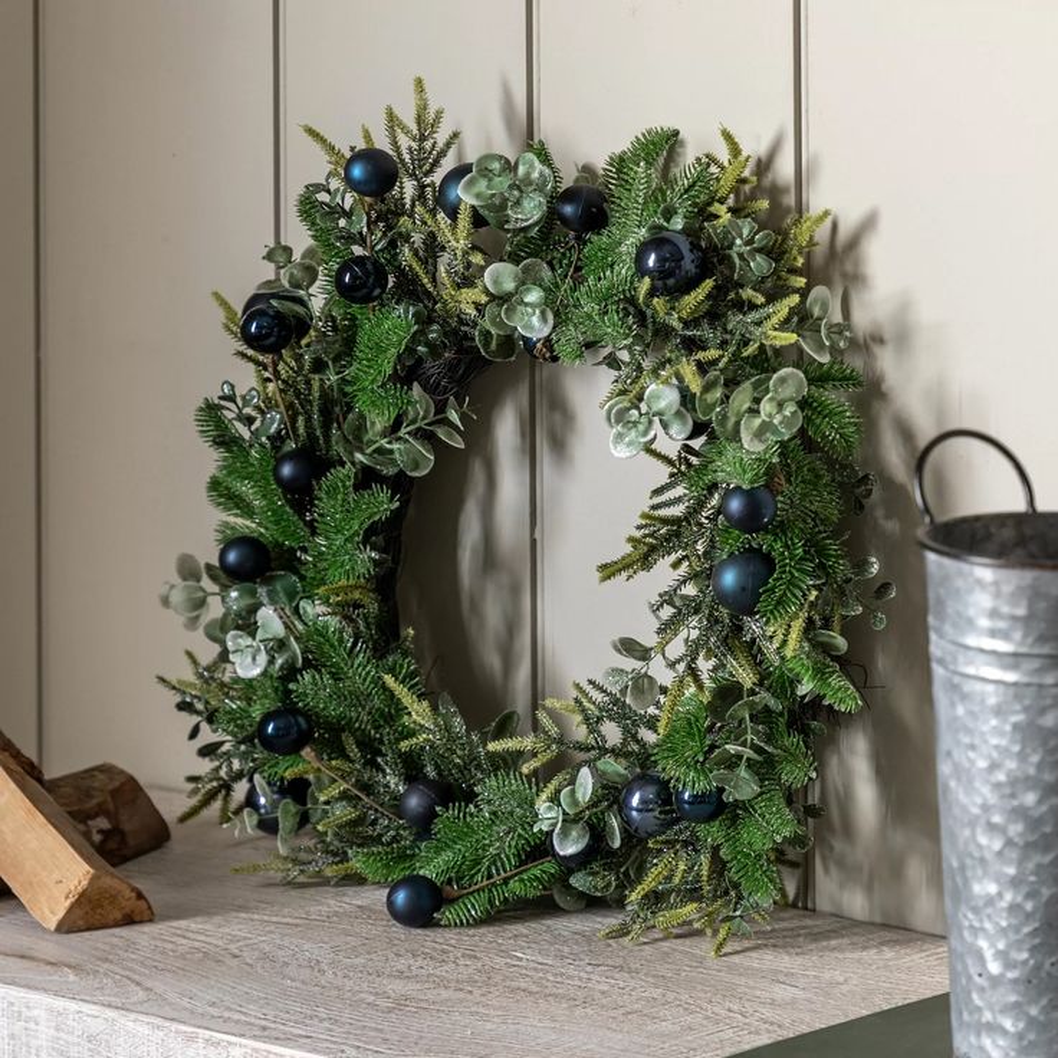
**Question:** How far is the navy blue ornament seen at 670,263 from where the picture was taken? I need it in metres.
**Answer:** 1.61 meters

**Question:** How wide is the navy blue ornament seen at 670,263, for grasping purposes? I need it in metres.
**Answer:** 0.04 meters

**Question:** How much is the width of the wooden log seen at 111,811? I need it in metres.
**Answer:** 0.06 meters

